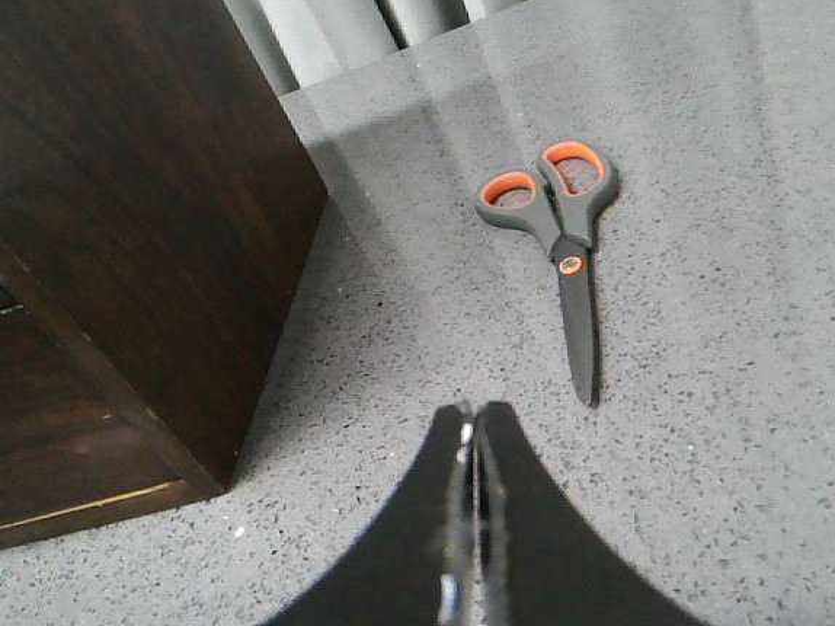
<question>Distance between end-effector fingertips and the scissors at column 554, row 203 (cm)?</question>
<answer>28.8</answer>
